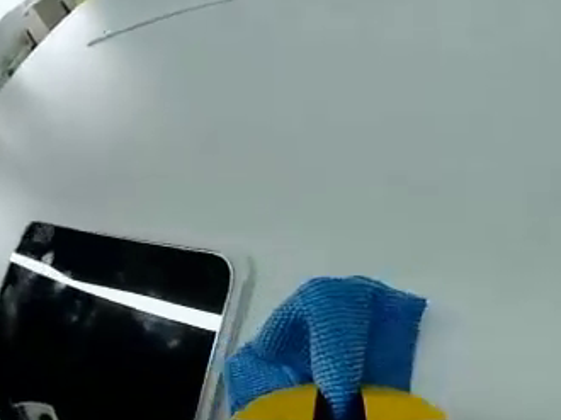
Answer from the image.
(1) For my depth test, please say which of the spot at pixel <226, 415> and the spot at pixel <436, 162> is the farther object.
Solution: The spot at pixel <436, 162>
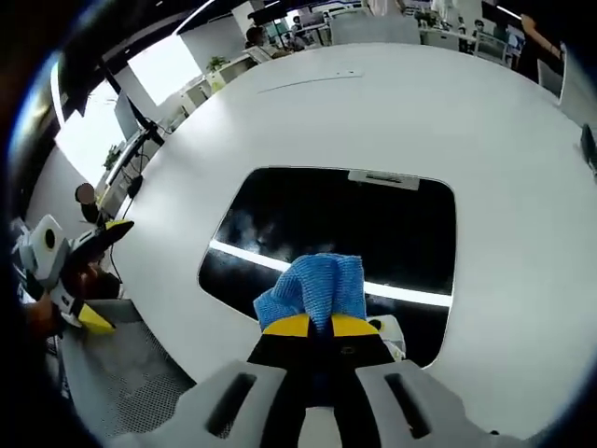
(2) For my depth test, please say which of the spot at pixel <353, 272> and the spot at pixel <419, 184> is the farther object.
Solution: The spot at pixel <419, 184>
